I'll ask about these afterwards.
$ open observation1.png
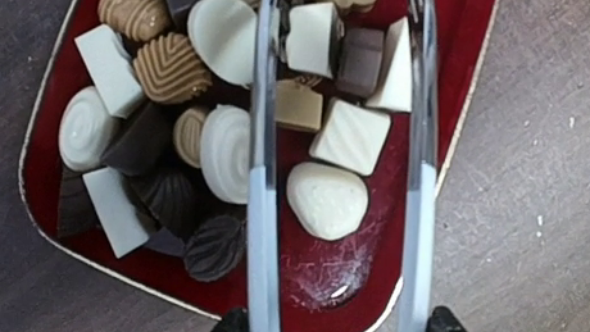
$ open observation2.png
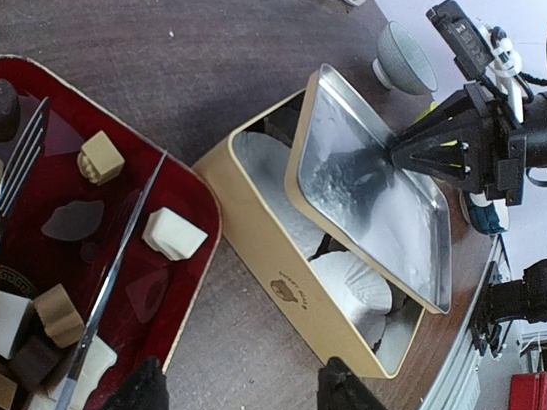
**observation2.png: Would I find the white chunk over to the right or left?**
left

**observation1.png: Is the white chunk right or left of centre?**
left

